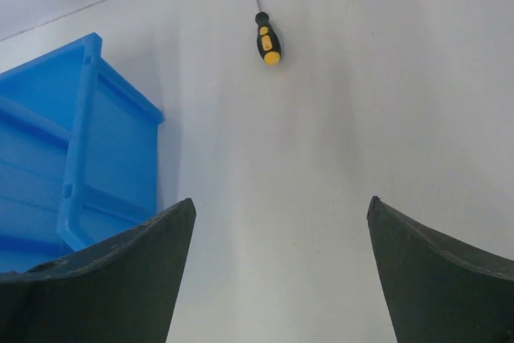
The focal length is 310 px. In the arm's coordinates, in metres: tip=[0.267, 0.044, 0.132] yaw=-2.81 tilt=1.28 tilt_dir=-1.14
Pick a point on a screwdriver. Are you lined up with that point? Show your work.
Screwdriver: pixel (268, 43)
Going straight down, the gripper lands at: (325, 242)
Error right in the picture ≈ -0.048 m
Error up in the picture ≈ 0.208 m
Picture right, in the arm's axes = (cos(yaw), sin(yaw)) = (cos(-2.81), sin(-2.81)) = (-0.946, -0.326)
Picture up, in the arm's axes = (-sin(yaw), cos(yaw)) = (0.326, -0.946)
Move = error right · picture right + error up · picture up = -0.048 · (-0.946, -0.326) + 0.208 · (0.326, -0.946) = (0.113, -0.181) m
Goal = tip + move = (0.267, 0.044) + (0.113, -0.181) = (0.380, -0.137) m
Length of the move = √(0.113² + (-0.181)²) = 0.213 m
Lined up (within 0.02 m)? 0.213 ≥ 0.02, so no
